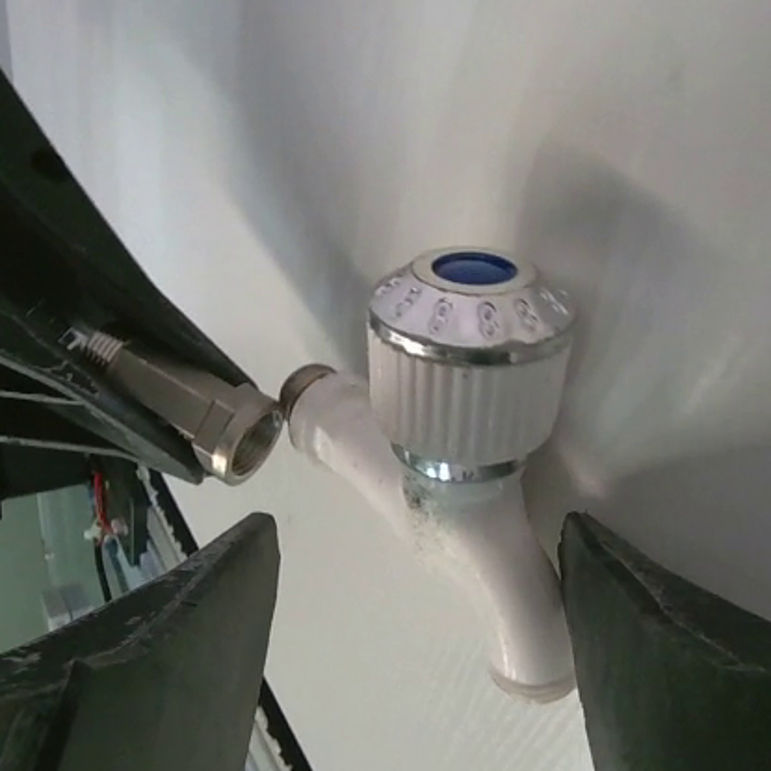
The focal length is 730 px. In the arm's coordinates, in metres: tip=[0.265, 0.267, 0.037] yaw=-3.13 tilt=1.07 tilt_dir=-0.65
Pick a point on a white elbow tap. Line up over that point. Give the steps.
White elbow tap: pixel (435, 435)
Spot straight below the gripper: (423, 525)
Offset right in the image ≈ 0.012 m
Offset up in the image ≈ 0.025 m
Image right, in the arm's axes = (cos(yaw), sin(yaw)) = (cos(-3.13), sin(-3.13)) = (-1.000, -0.012)
Image up, in the arm's axes = (-sin(yaw), cos(yaw)) = (0.012, -1.000)
Move = offset right · image right + offset up · image up = 0.012 · (-1.000, -0.012) + 0.025 · (0.012, -1.000) = (-0.012, -0.025) m
Goal = tip + move = (0.265, 0.267) + (-0.012, -0.025) = (0.253, 0.242) m
Length of the move = √((-0.012)² + (-0.025)²) = 0.028 m
Lined up before the move (within 0.02 m)? 0.028 ≥ 0.02, so no
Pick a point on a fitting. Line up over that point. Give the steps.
Fitting: pixel (229, 422)
Spot straight below the gripper: (423, 525)
Offset right in the image ≈ -0.062 m
Offset up in the image ≈ 0.011 m
Image right, in the arm's axes = (cos(yaw), sin(yaw)) = (cos(-3.13), sin(-3.13)) = (-1.000, -0.012)
Image up, in the arm's axes = (-sin(yaw), cos(yaw)) = (0.012, -1.000)
Move = offset right · image right + offset up · image up = -0.062 · (-1.000, -0.012) + 0.011 · (0.012, -1.000) = (0.062, -0.010) m
Goal = tip + move = (0.265, 0.267) + (0.062, -0.010) = (0.327, 0.257) m
Length of the move = √(0.062² + (-0.010)²) = 0.063 m
Lined up before the move (within 0.02 m)? 0.063 ≥ 0.02, so no
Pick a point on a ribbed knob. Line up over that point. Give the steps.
Ribbed knob: pixel (469, 335)
Spot straight below the gripper: (423, 525)
Offset right in the image ≈ 0.018 m
Offset up in the image ≈ 0.043 m
Image right, in the arm's axes = (cos(yaw), sin(yaw)) = (cos(-3.13), sin(-3.13)) = (-1.000, -0.012)
Image up, in the arm's axes = (-sin(yaw), cos(yaw)) = (0.012, -1.000)
Move = offset right · image right + offset up · image up = 0.018 · (-1.000, -0.012) + 0.043 · (0.012, -1.000) = (-0.017, -0.043) m
Goal = tip + move = (0.265, 0.267) + (-0.017, -0.043) = (0.248, 0.224) m
Length of the move = √((-0.017)² + (-0.043)²) = 0.046 m
Lined up before the move (within 0.02 m)? 0.046 ≥ 0.02, so no
